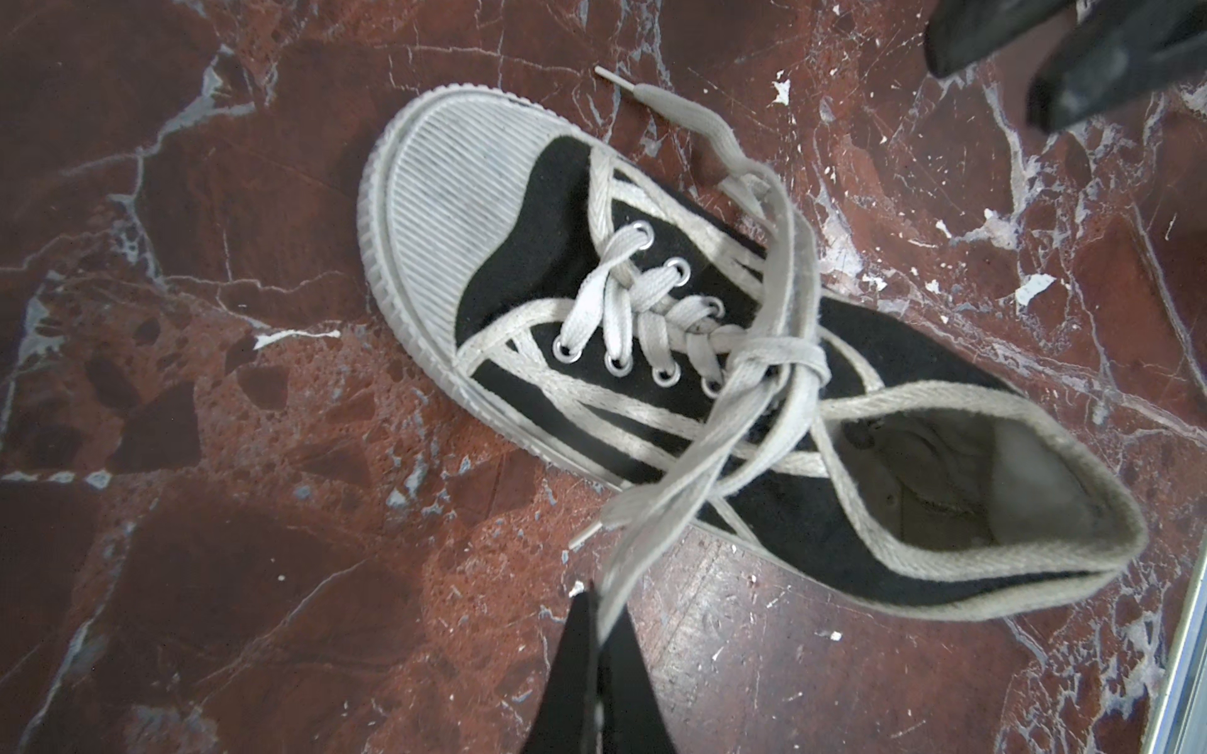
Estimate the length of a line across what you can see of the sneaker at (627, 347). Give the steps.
Physical size ≈ 19.7 cm
Opposite edges: (386, 129), (927, 618)
Size in pixels = √((927 − 386)² + (618 − 129)²) = 729 px
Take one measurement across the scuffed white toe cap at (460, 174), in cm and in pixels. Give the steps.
Physical size ≈ 7.2 cm
Opposite edges: (380, 307), (509, 95)
Size in pixels = √((509 − 380)² + (307 − 95)²) = 248 px
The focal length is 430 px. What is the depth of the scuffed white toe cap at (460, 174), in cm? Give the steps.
Depth = focal length × physical size ÷ size in pixels = 430 × 7.2 ÷ 248 = 12.5 cm
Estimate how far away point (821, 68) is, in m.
0.20
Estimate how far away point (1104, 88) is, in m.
0.08
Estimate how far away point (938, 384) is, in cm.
11.8
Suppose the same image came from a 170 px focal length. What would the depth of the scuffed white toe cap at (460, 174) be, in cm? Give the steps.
Depth = focal length × physical size ÷ size in pixels = 170 × 7.2 ÷ 248 = 4.9 cm
